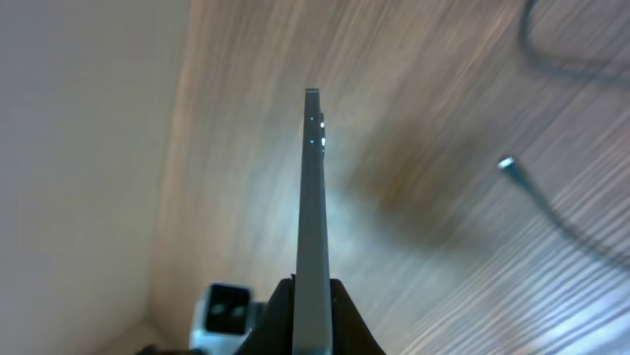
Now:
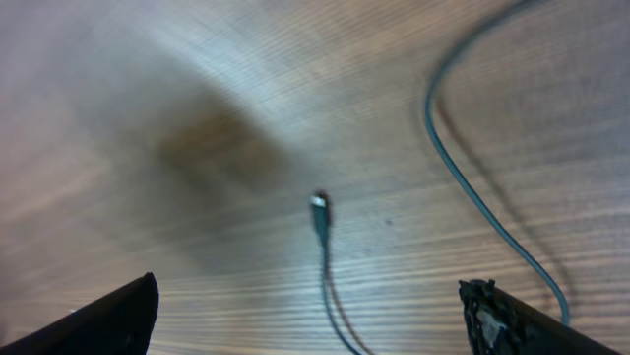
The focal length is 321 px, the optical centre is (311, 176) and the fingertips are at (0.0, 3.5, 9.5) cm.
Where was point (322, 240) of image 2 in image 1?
[529, 189]
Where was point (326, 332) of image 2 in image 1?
[594, 271]
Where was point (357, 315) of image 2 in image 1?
[604, 235]
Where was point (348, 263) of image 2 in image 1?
[563, 193]
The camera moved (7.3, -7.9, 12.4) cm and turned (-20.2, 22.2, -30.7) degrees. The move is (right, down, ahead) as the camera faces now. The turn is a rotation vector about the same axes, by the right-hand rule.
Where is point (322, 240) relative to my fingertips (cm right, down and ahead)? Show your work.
In image 1: (529, 189)
Lens distortion: small
With the camera's turn undone = (529, 189) rotated by (20.2, -22.2, 30.7) degrees = (380, 149)
Disparity in y = 149 - 240 = -91 px
Pixels from centre = 149 - 176 = -27 px
Depth = (focal length × move down - pixels from centre × move ahead) / disparity = (321 × (-7.9) - (-27) × 12.4) / (-91) = (-2535.9 - (-334.8)) / (-91) = -2201.1 / (-91) = 24.2 cm
Right of the camera = (x - centre x) × depth / focal length = (322 - 311) × 24.2 / 321 = 0.8 cm
Down from the camera = (y - centre y) × depth / focal length = (240 - 176) × 24.2 / 321 = 4.8 cm
From the fingertips = (right, down, depth) - fingertips = (0.8, 4.8, 24.2) - (0.0, 3.5, 9.5) = (0.8, 1.3, 14.7) cm
Between the fingers? no
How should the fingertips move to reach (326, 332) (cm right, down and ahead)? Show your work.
In image 1: (594, 271)
Lens distortion: small
With the camera's turn undone = (594, 271) rotated by (20.2, -22.2, 30.7) degrees = (377, 222)
Disparity in y = 222 - 332 = -110 px
Pixels from centre = 222 - 176 = 46 px
Depth = (focal length × move down - pixels from centre × move ahead) / disparity = (321 × (-7.9) - 46 × 12.4) / (-110) = (-2535.9 - 570.4) / (-110) = -3106.3 / (-110) = 28.2 cm
Right of the camera = (x - centre x) × depth / focal length = (326 - 311) × 28.2 / 321 = 1.3 cm
Down from the camera = (y - centre y) × depth / focal length = (332 - 176) × 28.2 / 321 = 13.7 cm
From the fingertips = (right, down, depth) - fingertips = (1.3, 13.7, 28.2) - (0.0, 3.5, 9.5) = (1.3, 10.2, 18.7) cm
Between the fingers? no
